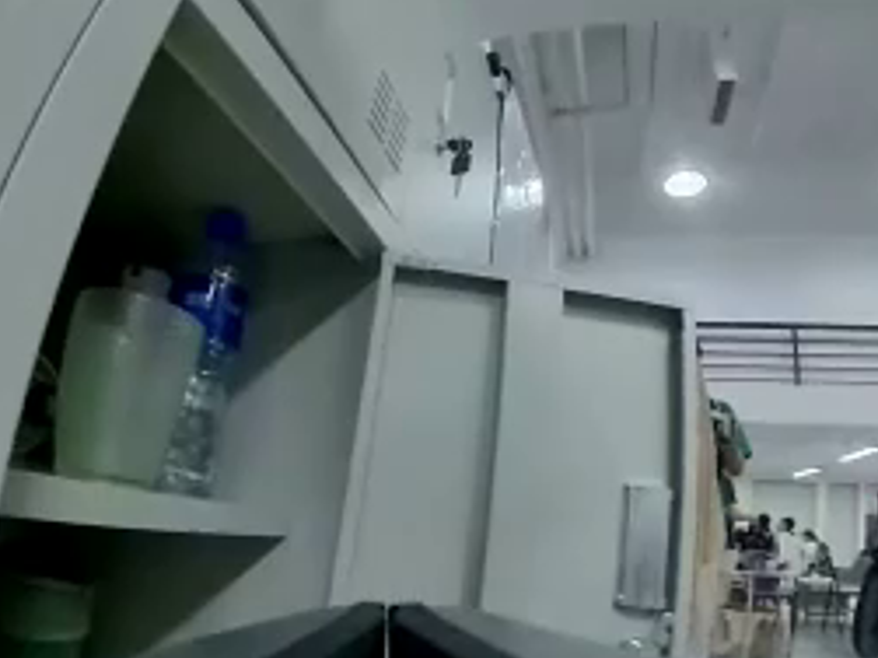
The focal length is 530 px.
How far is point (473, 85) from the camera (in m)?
0.668
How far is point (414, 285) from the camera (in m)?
0.412
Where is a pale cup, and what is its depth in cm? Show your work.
Location: (124, 386)
Endpoints: (61, 371), (180, 401)
Apparent size = √((180 − 61)² + (401 − 371)²) = 123 px
Actual size ≈ 6.8 cm
Distance = focal length × actual size / apparent size = 530 × 6.8 / 123 = 29.3 cm
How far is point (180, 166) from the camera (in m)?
0.362
